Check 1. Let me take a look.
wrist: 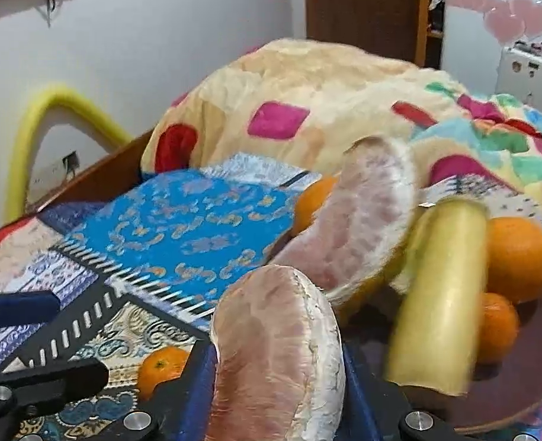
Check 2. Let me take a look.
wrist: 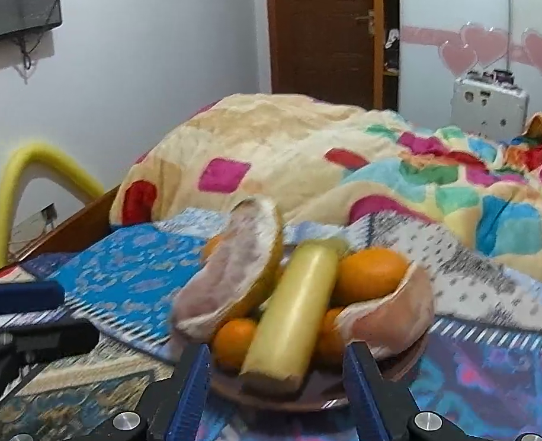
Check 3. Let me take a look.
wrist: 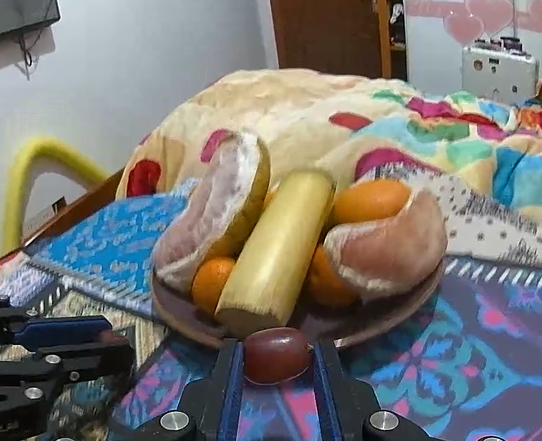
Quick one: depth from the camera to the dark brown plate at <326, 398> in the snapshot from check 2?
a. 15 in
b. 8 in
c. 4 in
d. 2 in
b
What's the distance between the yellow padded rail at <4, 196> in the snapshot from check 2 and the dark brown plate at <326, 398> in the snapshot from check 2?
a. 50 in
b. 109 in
a
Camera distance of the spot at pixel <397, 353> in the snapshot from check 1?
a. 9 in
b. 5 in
b
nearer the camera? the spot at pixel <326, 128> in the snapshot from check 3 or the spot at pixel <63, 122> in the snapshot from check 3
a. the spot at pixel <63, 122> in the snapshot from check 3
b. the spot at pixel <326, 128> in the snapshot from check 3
b
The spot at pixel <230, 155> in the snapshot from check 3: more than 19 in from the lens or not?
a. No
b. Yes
a
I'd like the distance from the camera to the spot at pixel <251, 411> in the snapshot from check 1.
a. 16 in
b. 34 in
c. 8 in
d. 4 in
d
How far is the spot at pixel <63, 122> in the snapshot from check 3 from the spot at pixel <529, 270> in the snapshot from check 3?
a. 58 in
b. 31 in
a
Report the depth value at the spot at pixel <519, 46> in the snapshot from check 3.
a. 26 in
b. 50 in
b
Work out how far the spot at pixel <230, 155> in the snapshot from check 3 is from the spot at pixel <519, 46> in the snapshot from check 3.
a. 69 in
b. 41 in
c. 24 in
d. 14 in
a
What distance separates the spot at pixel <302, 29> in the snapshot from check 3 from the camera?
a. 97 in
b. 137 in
a
